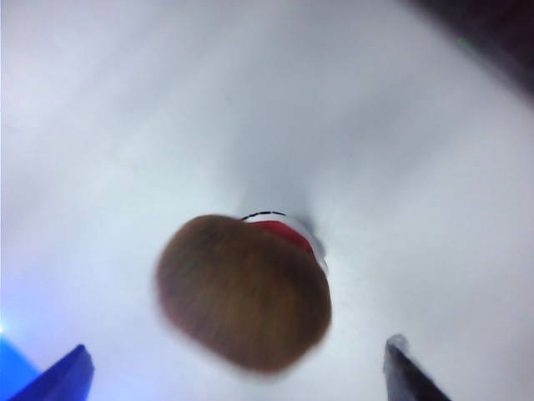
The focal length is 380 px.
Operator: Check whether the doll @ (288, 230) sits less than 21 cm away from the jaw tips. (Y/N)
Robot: Y
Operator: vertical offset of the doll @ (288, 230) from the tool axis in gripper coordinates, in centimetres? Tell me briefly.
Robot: Move 3.4 cm down.
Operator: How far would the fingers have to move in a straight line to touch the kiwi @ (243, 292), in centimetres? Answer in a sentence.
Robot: The gap between the jaw tips and the kiwi @ (243, 292) is about 3.6 cm.
